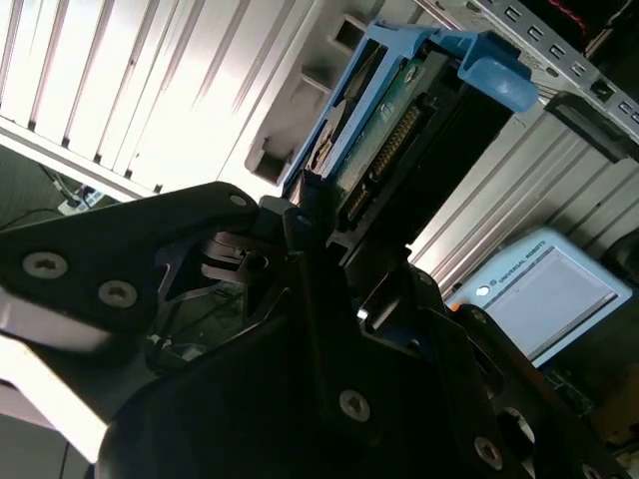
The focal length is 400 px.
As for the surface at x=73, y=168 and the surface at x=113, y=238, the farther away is the surface at x=73, y=168.
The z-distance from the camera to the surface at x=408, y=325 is 4.3 inches.
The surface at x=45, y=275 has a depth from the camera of 2.6 inches.
